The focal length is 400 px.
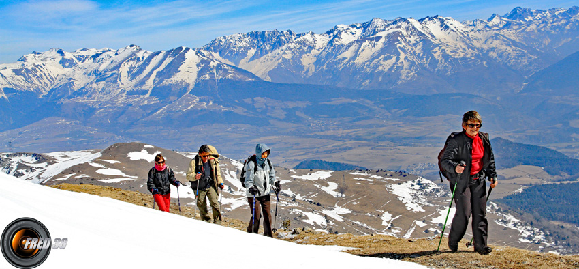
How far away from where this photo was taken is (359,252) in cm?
1318

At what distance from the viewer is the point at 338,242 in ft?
56.0

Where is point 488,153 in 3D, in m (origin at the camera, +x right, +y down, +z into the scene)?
(5.53, 0.54, 11.12)

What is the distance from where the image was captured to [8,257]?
5.73m

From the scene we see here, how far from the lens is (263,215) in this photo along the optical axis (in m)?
16.0

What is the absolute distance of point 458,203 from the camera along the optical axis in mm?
11195

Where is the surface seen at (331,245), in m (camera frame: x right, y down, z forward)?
(1.68, 4.44, 16.03)

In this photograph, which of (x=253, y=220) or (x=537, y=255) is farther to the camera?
(x=253, y=220)

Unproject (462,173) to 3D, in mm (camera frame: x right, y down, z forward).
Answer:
(4770, 1059, 10992)

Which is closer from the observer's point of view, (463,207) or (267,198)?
(463,207)

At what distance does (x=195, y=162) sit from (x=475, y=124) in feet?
36.4

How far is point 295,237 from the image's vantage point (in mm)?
19141

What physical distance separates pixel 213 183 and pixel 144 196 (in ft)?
62.5

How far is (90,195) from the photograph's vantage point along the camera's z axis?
1694cm

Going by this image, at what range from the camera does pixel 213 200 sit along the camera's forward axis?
57.9ft

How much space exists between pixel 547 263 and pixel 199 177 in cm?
1247

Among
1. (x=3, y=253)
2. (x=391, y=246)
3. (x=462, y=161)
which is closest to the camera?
(x=3, y=253)

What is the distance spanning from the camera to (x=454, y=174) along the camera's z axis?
1091 cm

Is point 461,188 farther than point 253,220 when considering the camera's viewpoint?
No

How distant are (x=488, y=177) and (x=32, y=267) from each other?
11.1m

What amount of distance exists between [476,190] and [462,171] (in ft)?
2.79

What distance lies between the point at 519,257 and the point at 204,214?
496 inches

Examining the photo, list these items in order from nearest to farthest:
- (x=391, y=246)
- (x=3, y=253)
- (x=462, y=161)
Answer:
(x=3, y=253), (x=462, y=161), (x=391, y=246)
